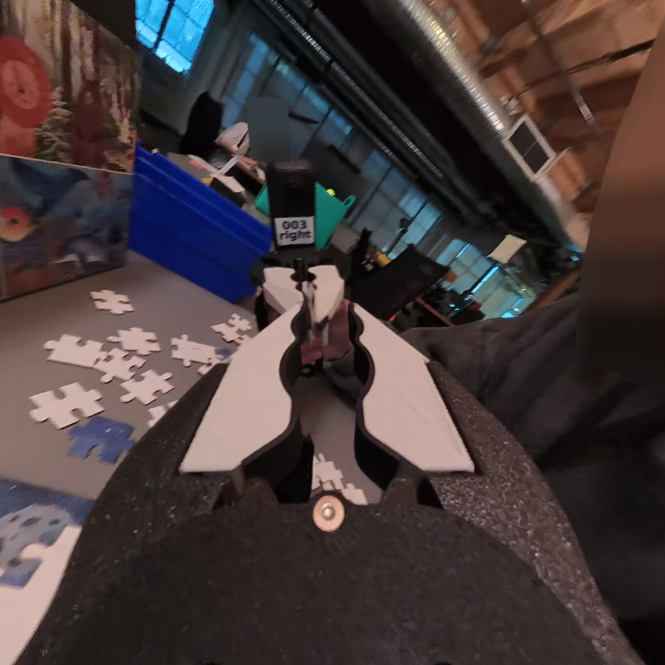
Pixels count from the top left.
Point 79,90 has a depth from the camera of 0.230 m.
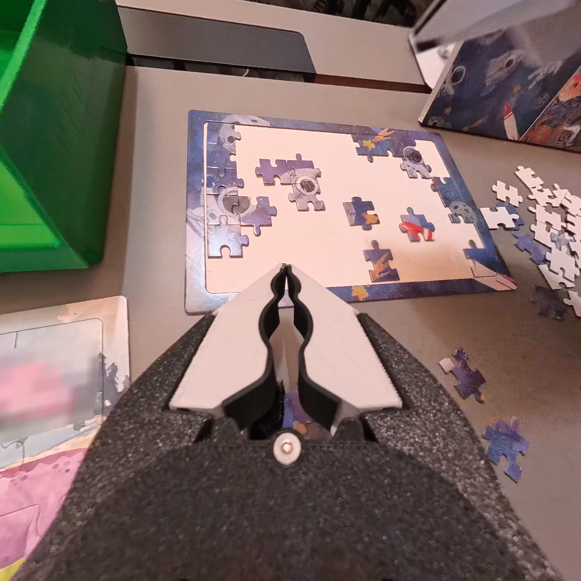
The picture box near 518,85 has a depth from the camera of 0.283 m.
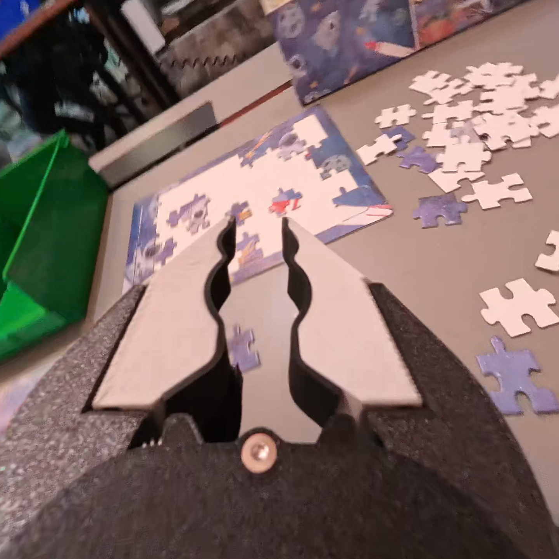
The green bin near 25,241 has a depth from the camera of 0.311 m.
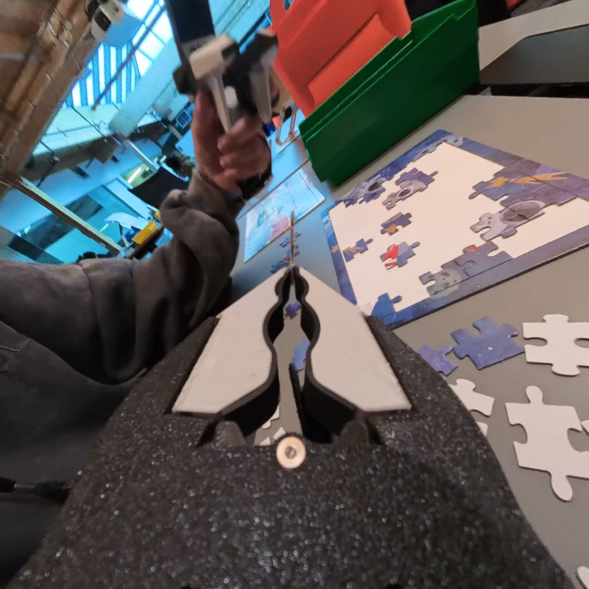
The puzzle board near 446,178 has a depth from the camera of 0.296 m.
